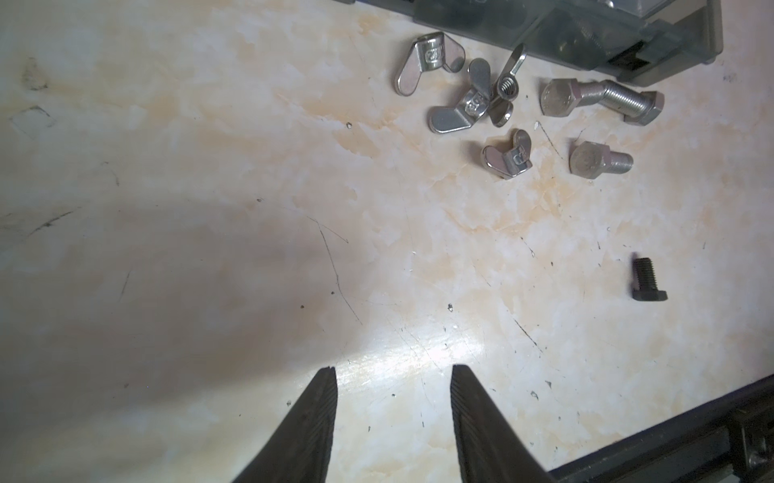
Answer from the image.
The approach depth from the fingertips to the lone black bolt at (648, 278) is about 0.117 meters.
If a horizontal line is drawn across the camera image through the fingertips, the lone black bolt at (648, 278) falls above it.
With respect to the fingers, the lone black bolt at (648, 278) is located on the right.
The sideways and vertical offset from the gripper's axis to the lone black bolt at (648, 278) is 0.210 meters right and 0.041 meters down.
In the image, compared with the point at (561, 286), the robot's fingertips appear lower.
